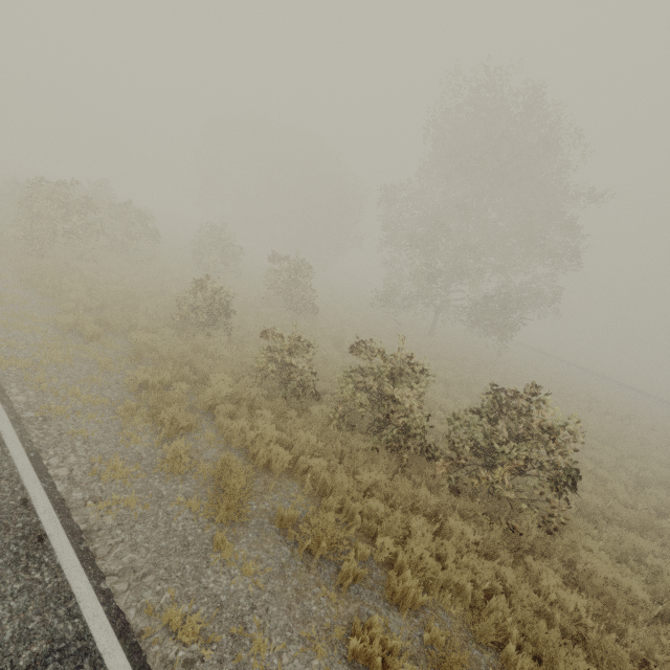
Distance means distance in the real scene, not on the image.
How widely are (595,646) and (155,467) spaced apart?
297 inches

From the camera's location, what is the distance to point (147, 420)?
700cm

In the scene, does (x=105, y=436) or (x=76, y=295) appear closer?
(x=105, y=436)

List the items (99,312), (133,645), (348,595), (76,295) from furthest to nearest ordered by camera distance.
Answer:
(99,312), (76,295), (348,595), (133,645)

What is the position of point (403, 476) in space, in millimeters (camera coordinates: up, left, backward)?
(-3546, -1714, -8375)

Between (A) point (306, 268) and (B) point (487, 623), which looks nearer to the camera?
(B) point (487, 623)

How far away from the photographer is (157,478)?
5.74 m

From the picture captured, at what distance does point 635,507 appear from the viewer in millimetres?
10438

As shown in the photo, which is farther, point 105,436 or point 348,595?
point 105,436

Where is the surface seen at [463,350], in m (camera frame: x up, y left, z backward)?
(-1.14, -9.62, -25.12)

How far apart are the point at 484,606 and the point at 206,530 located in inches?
183

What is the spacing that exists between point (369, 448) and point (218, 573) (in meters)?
4.82

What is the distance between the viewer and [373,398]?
30.0ft

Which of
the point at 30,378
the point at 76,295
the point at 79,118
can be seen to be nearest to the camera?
the point at 30,378

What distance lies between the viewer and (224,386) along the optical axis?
8266 millimetres

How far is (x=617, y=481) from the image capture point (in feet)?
37.7

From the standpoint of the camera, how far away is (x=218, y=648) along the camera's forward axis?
12.5ft

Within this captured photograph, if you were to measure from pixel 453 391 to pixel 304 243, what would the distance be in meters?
28.2

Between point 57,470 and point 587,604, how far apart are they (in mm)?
9146

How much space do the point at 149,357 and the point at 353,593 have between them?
26.5ft
